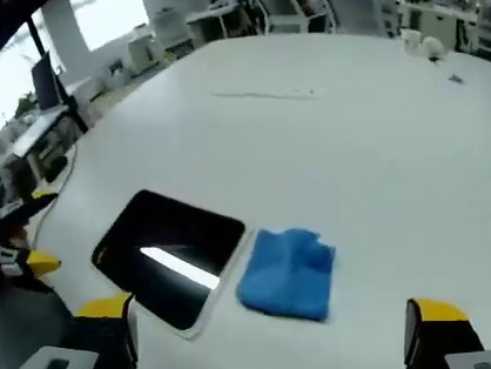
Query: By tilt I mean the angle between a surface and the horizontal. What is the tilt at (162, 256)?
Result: 0 degrees
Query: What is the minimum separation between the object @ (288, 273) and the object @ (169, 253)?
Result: 1.0 inches
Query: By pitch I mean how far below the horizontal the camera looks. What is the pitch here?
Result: 45 degrees
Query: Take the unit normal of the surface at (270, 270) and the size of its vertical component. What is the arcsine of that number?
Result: 70 degrees
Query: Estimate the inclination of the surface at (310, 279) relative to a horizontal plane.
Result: 20 degrees
